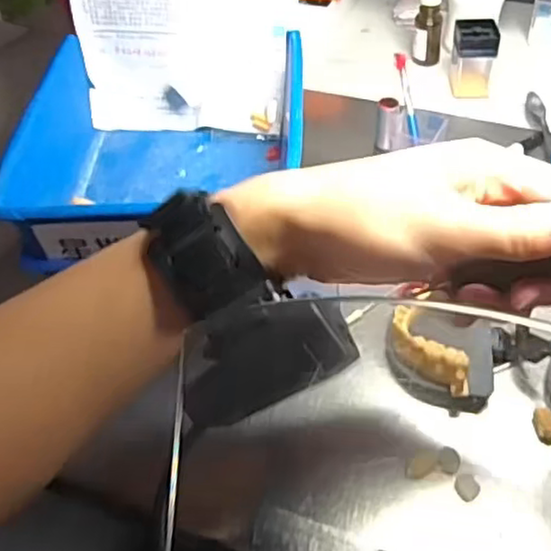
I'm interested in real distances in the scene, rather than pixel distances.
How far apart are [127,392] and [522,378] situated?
22.6 centimetres

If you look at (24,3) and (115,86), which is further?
(24,3)

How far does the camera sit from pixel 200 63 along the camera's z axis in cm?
46.2

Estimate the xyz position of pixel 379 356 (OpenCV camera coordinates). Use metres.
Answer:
(0.063, 0.046, 0.400)

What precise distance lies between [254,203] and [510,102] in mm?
357

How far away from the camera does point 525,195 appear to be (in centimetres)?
26.2

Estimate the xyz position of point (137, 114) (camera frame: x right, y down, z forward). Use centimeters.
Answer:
(-10.0, -11.9, 47.7)

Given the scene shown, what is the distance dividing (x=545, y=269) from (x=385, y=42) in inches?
16.06

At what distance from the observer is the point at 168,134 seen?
469 millimetres

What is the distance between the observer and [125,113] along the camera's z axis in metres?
0.476

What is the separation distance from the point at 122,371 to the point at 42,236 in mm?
130

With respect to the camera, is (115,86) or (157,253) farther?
(115,86)

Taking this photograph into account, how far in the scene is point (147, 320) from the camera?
27.3 centimetres

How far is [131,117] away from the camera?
47.8cm

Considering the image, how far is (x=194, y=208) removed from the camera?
0.265m

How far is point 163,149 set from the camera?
46.1 centimetres

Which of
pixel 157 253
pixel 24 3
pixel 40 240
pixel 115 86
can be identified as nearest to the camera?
pixel 157 253

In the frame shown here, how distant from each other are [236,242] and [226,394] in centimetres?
6.5

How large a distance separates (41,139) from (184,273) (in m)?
0.193

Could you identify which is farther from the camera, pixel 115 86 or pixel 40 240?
pixel 115 86

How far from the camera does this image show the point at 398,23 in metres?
0.642

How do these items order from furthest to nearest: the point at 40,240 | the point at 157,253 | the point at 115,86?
1. the point at 115,86
2. the point at 40,240
3. the point at 157,253

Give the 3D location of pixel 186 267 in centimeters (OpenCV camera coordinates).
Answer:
(-3.4, -0.5, 26.4)
